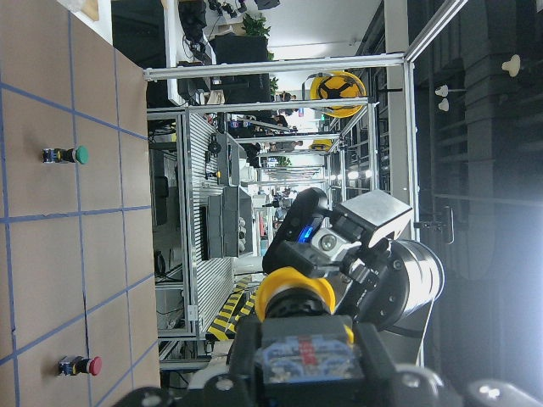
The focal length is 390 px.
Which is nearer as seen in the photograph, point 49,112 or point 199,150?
point 49,112

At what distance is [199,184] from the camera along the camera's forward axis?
2215 mm

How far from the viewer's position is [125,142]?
1.209m

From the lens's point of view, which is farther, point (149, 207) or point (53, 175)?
point (149, 207)

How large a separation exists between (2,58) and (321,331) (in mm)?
813

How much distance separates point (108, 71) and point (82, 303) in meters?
0.637

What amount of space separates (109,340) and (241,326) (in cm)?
105.2

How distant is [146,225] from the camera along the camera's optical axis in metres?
1.348

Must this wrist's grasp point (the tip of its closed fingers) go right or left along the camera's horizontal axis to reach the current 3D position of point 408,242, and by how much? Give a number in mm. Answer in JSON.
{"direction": "right", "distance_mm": 113}

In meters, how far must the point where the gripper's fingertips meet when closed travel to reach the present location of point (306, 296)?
0.020

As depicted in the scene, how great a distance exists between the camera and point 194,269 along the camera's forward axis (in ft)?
6.671

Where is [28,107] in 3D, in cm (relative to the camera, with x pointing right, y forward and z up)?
(-47.7, 76.2, 19.0)

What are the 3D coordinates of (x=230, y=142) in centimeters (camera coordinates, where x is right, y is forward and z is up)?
(-32.3, 291.1, 46.1)

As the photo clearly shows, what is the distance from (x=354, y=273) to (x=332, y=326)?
9.5 cm

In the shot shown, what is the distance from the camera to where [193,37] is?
94.28 inches

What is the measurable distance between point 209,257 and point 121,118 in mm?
1163

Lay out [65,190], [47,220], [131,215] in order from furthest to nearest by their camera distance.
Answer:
1. [131,215]
2. [65,190]
3. [47,220]

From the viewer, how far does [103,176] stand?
3.476 feet

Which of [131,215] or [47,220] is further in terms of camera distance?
[131,215]

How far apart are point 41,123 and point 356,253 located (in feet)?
2.589

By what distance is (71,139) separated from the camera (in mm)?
911

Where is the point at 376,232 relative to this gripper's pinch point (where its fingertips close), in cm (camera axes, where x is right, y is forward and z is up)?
(4.6, 6.6, 4.2)

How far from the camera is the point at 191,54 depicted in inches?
95.66

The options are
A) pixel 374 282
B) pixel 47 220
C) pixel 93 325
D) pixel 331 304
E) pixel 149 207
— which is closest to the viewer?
pixel 331 304

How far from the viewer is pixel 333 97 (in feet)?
7.194

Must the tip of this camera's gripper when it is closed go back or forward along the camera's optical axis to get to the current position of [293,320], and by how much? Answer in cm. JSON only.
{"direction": "back", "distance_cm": 2.0}

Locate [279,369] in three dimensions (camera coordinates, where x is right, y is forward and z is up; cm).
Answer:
(0.2, 11.6, -4.9)
